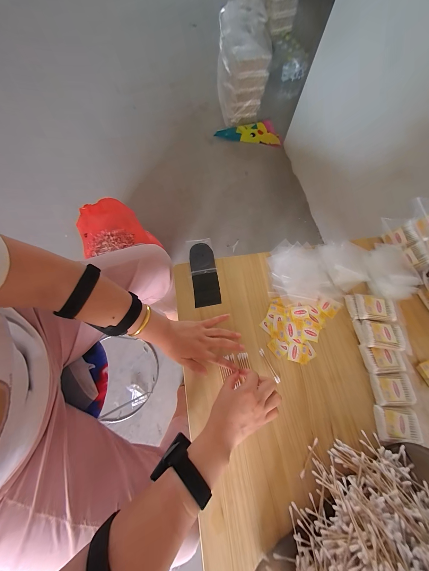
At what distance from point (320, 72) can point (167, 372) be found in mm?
1683

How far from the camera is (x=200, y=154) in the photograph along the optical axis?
1283 mm

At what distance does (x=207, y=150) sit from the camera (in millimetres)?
1296

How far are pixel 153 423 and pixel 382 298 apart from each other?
0.917 m

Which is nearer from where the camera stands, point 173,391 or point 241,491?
point 241,491

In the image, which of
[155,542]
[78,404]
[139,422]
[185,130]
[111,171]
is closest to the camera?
[155,542]

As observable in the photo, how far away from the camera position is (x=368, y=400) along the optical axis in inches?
15.83

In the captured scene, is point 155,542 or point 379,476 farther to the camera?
point 379,476

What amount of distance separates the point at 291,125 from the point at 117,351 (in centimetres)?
165.7

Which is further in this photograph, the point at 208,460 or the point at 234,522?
the point at 234,522

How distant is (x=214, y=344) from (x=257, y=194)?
1.214 meters

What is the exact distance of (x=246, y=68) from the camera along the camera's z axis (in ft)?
3.590

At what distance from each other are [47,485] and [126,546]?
207 mm

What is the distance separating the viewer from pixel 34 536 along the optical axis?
281 millimetres

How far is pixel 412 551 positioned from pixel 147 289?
1.968 ft

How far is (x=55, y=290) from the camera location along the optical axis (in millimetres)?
252

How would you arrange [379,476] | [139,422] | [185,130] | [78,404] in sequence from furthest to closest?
[185,130] > [139,422] > [78,404] > [379,476]

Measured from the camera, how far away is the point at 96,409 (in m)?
0.450

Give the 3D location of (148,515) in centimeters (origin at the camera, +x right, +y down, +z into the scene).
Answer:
(-7.6, 26.5, 22.6)

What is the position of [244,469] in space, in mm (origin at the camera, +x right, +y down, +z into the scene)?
(55, 338, 360)

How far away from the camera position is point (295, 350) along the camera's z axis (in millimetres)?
431

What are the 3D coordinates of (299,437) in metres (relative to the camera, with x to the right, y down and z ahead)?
(0.162, 0.290, 0.374)

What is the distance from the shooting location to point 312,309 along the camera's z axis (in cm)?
45.8
